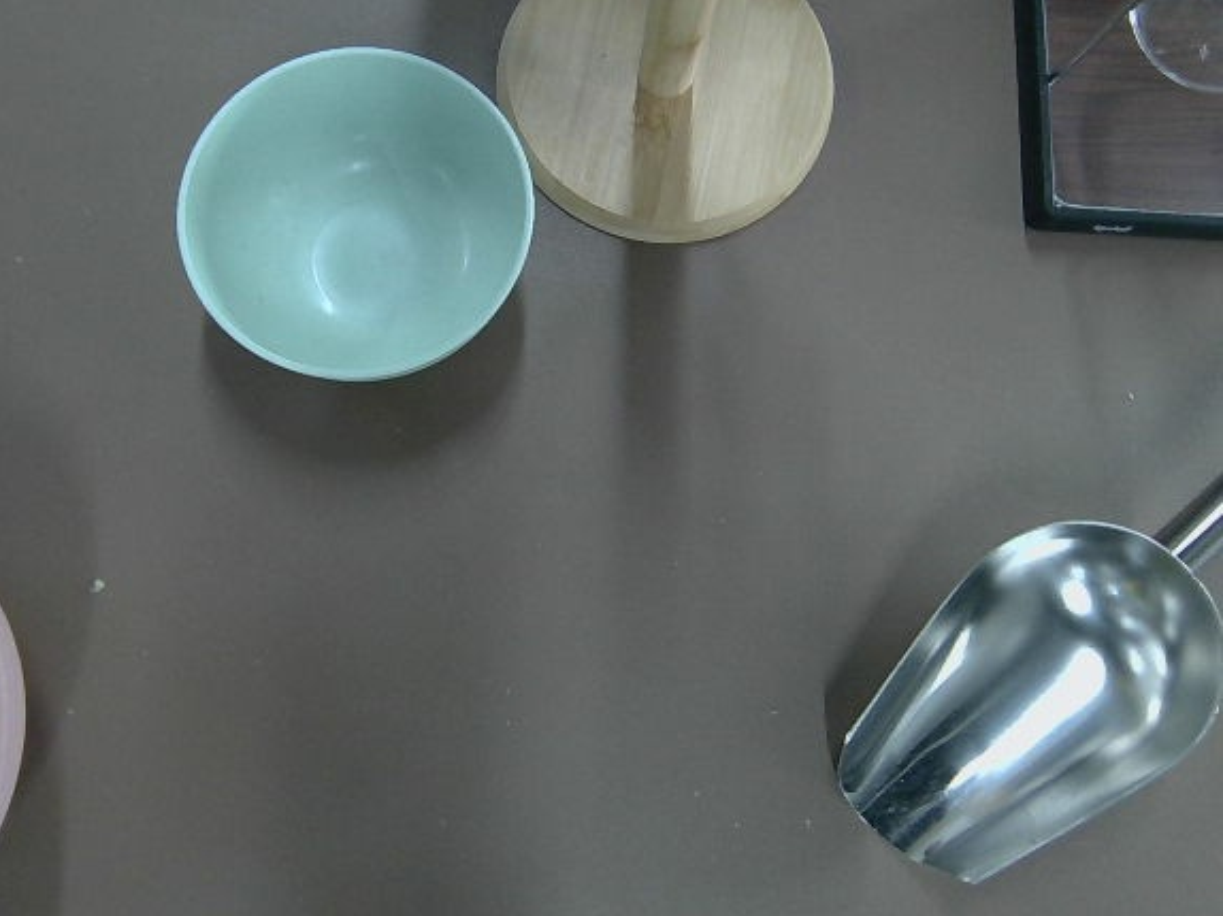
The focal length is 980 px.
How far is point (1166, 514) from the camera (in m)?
0.409
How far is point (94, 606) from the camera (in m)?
0.396
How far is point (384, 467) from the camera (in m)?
0.409
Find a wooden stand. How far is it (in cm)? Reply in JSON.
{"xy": [665, 82], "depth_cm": 41.8}
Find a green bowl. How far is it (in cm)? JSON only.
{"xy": [354, 203], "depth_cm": 42.1}
